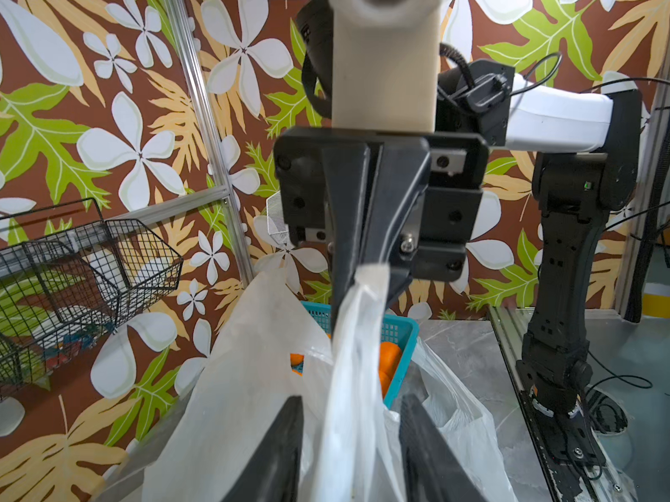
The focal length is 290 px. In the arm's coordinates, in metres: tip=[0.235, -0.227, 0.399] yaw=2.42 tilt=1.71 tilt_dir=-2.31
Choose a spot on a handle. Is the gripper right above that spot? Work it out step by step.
Handle: pixel (354, 352)
Spot straight below the gripper: (350, 412)
Offset right in the picture ≈ 0.005 m
Offset up in the picture ≈ -0.010 m (measured in the arm's xy plane; from this camera angle, the point appears above the landing spot)
Picture right, in the arm's axes = (cos(yaw), sin(yaw)) = (cos(2.42), sin(2.42)) = (-0.751, 0.661)
Picture up, in the arm's axes = (-sin(yaw), cos(yaw)) = (-0.661, -0.751)
Move = offset right × picture right + offset up × picture up = 0.005 × (-0.751, 0.661) + (-0.010) × (-0.661, -0.751) = (0.003, 0.011) m
New position = tip + move = (0.235, -0.227) + (0.003, 0.011) = (0.238, -0.216) m
Length of the move = √(0.003² + 0.011²) = 0.011 m
Lined up (within 0.02 m)? 0.011 < 0.02, so yes
